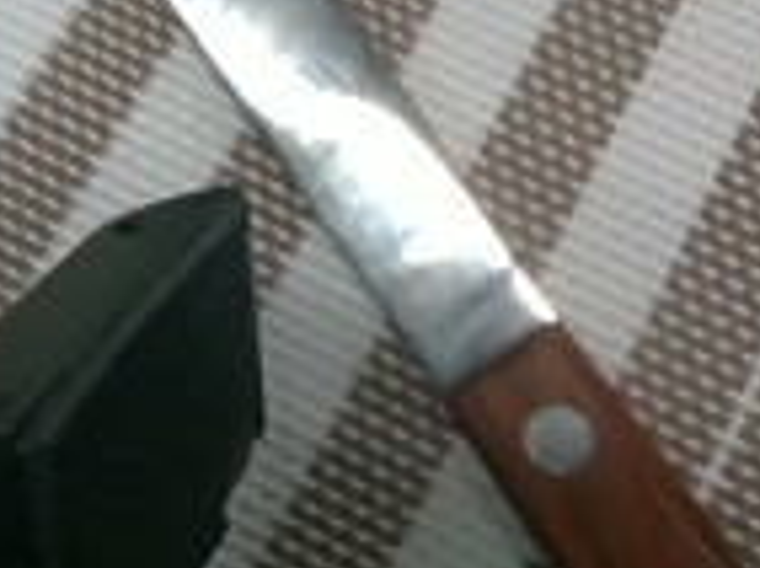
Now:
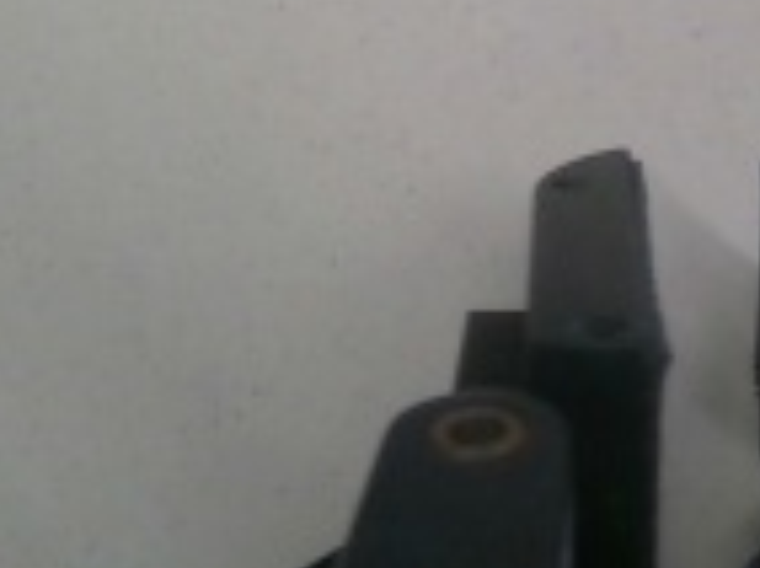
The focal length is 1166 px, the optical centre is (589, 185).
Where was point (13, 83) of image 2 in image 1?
out of view
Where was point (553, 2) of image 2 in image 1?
out of view
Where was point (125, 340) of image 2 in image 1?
out of view
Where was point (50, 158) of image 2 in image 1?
out of view
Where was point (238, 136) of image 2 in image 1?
out of view
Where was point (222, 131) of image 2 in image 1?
out of view
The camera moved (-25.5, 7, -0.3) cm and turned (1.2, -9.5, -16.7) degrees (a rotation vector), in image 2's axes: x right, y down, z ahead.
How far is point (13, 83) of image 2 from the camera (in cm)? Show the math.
Same point in image 1: out of view, so can't triangulate
Depth by eye ≈ 14.2 cm
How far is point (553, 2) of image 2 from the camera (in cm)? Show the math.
Same point in image 1: out of view, so can't triangulate
Depth by eye ≈ 13.6 cm
